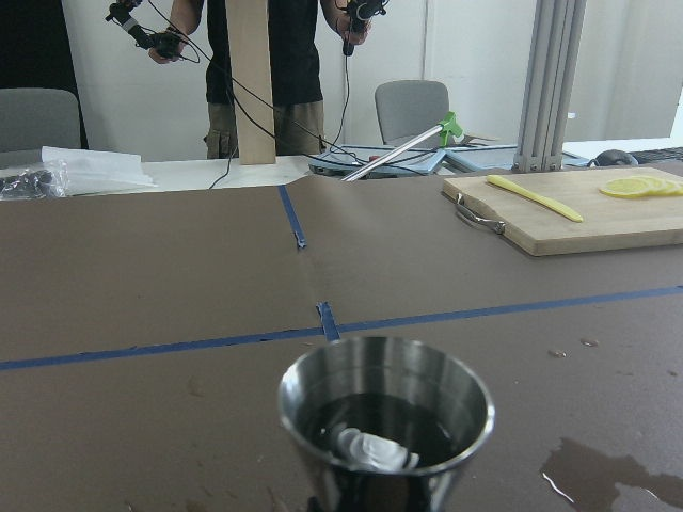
farther item, the surface at (209, 491) vs the surface at (394, 276): The surface at (394, 276).
the surface at (527, 161) vs the surface at (281, 477) nearer: The surface at (281, 477).
the surface at (101, 411) distance from viewpoint: 28.1 cm.
relative depth the surface at (248, 42) wrt the surface at (67, 360): 85.6 cm.
point-to-point distance the surface at (248, 42)–the surface at (67, 360): 103.7 cm.
